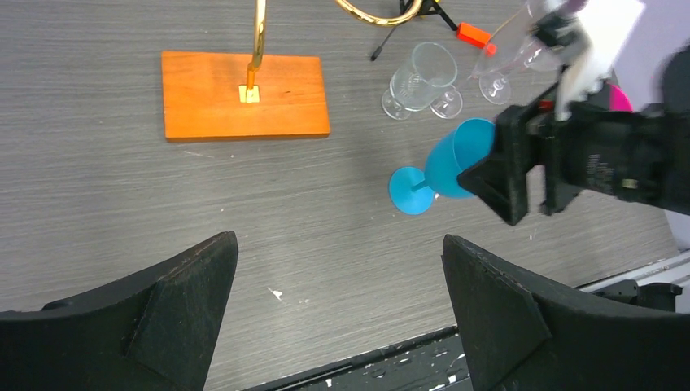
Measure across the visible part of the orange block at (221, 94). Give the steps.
Real span ≈ 21.0 cm
Opposite edges: (163, 97), (324, 91)
Apparent span = √((324 - 163)² + (97 - 91)²) = 161 px
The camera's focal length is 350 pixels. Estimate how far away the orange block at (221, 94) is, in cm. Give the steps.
Depth = focal length × real span / apparent span = 350 × 21.0 / 161 = 45.7 cm
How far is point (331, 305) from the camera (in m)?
0.46
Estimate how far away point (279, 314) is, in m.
0.44
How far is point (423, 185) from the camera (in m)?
0.50
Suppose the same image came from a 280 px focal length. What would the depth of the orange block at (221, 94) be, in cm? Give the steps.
Depth = focal length × real span / apparent span = 280 × 21.0 / 161 = 36.5 cm
